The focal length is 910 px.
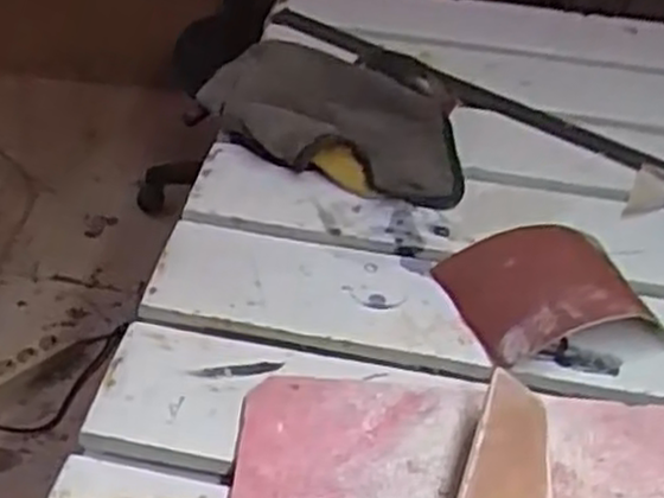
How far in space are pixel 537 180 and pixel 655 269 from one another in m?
0.113

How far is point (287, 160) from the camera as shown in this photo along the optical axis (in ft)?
2.304

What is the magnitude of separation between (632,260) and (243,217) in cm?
27.1

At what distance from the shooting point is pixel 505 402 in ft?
1.552

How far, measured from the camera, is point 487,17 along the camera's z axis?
844 millimetres

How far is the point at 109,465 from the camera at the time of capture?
0.491m

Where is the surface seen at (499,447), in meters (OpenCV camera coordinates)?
(0.082, 0.097, 0.452)

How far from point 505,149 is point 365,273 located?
176 millimetres

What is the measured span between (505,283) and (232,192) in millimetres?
210

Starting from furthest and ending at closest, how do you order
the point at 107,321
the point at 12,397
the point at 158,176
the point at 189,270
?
the point at 158,176, the point at 107,321, the point at 12,397, the point at 189,270

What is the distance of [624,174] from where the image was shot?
0.703m

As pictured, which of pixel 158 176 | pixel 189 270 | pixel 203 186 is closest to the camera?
pixel 189 270

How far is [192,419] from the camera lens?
0.514 m

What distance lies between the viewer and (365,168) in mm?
674

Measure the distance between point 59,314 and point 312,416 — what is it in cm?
131.6

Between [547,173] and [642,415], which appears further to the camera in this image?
[547,173]

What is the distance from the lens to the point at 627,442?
0.507 m

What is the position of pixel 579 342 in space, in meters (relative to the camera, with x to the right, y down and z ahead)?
(0.153, 0.058, 0.576)

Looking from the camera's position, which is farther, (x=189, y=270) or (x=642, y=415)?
(x=189, y=270)

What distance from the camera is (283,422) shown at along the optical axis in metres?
0.505

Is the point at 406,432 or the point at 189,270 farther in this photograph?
the point at 189,270

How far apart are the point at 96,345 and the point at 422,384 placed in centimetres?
108.4

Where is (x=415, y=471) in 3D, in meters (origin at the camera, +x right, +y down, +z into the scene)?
(0.044, 0.118, 0.488)
